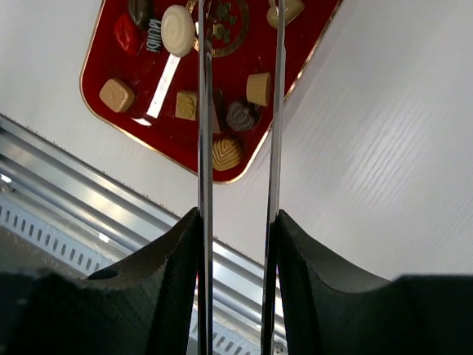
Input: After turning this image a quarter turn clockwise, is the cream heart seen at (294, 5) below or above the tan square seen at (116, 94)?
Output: Below
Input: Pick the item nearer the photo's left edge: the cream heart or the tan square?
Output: The tan square
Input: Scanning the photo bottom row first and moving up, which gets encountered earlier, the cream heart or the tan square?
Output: The tan square
